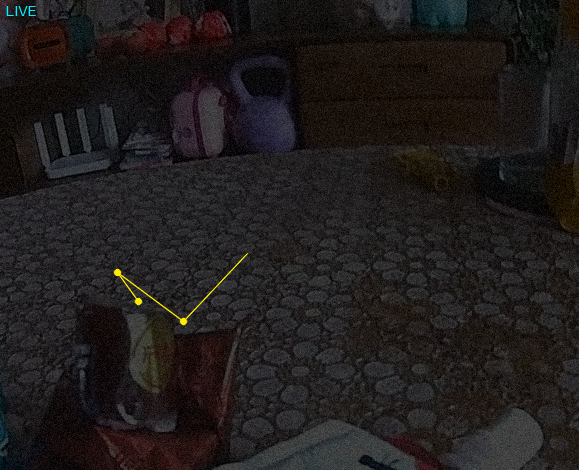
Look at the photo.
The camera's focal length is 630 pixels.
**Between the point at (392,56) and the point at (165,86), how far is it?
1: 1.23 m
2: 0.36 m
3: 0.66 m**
3

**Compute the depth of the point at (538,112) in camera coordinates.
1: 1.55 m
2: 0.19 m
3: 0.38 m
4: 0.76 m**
3

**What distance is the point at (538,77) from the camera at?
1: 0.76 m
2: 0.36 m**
2

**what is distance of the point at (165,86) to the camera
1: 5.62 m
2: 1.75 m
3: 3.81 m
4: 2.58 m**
2

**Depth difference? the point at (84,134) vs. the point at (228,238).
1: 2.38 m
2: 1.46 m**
2

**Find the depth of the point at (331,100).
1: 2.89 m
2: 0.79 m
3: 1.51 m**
3

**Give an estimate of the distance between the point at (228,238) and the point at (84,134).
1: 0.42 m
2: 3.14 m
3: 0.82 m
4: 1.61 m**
4

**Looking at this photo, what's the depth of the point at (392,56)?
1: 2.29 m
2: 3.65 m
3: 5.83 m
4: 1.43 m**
4

